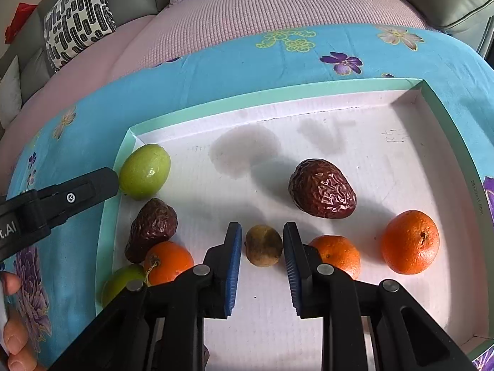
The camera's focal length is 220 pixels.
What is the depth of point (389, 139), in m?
0.159
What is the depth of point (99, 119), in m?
0.264
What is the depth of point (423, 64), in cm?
19.4
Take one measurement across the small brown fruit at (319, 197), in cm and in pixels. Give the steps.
Physical span ≈ 3.3 cm
Opposite edges: (310, 214), (337, 168)
Span in pixels = √((337 - 310)² + (214 - 168)²) = 53 px
